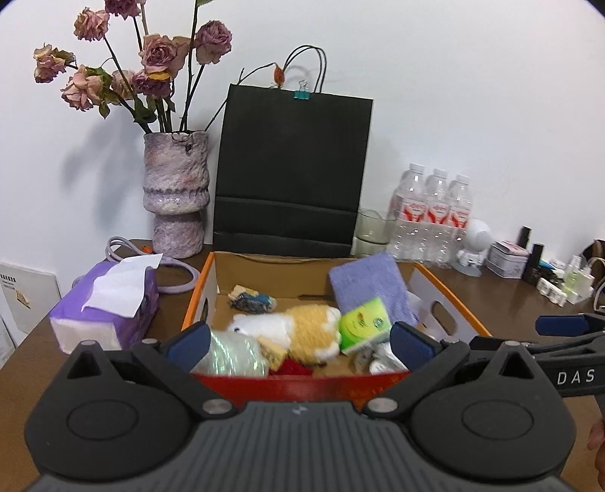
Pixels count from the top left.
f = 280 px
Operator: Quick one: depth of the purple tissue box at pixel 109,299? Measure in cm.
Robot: In this image, the depth of the purple tissue box at pixel 109,299 is roughly 25cm.
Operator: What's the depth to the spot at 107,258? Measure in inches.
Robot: Along the camera's viewing axis, the spot at 107,258 is 18in out.
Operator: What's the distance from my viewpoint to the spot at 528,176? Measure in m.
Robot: Along the camera's viewing axis, the spot at 528,176 is 0.58m out.
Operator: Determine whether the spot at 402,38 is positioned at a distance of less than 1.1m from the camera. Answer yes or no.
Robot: yes
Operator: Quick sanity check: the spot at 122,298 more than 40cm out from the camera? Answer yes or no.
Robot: no
